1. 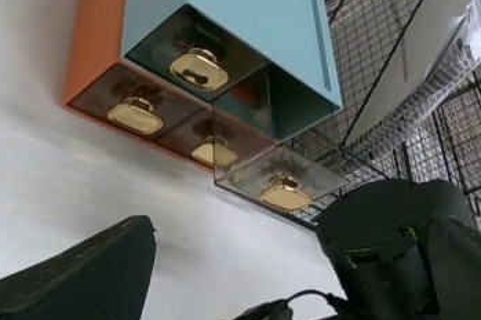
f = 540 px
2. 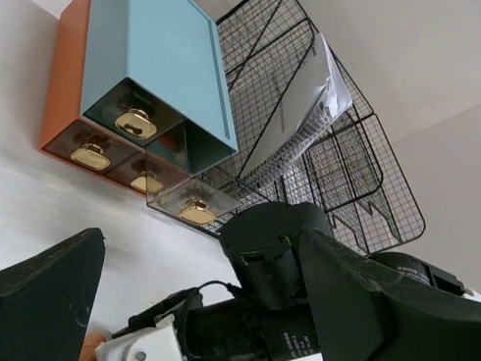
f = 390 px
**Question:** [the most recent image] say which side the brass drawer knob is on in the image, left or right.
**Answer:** left

